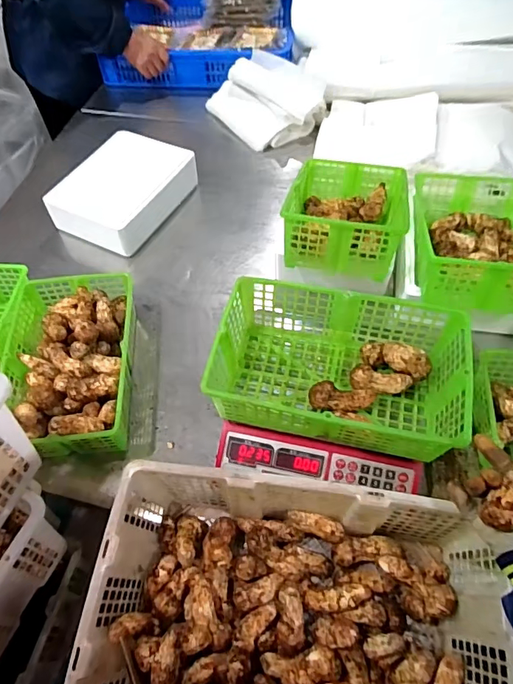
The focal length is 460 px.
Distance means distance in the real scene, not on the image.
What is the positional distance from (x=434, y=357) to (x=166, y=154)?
2.490 ft

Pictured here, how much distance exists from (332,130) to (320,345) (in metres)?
0.705

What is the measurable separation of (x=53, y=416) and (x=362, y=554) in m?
0.524

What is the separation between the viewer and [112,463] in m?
0.750

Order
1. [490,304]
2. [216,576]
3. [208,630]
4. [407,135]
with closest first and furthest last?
[208,630], [216,576], [490,304], [407,135]

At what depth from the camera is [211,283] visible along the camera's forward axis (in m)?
1.000

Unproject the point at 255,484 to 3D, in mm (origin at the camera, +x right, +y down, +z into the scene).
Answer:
(-2, 181, 569)

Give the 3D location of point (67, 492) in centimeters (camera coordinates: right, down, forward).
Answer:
(-31.5, 25.2, 73.4)

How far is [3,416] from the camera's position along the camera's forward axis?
1.553ft

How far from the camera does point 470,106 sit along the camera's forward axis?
1209mm

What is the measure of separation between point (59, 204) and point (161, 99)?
593mm

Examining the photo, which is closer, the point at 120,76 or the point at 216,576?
the point at 216,576

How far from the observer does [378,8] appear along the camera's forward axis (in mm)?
1414

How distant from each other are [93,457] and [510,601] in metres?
0.606

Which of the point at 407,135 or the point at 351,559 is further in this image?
the point at 407,135

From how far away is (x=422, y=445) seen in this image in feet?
2.012

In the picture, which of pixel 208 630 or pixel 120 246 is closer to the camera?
pixel 208 630

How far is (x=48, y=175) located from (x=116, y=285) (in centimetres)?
52.5

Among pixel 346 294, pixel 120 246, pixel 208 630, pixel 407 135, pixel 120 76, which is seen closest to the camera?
pixel 208 630

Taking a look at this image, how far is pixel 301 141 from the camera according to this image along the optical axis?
4.196ft

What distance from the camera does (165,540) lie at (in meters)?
0.656

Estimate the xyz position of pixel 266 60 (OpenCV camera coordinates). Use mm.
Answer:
(21, -733, 1285)

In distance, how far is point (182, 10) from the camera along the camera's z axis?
1.642 meters
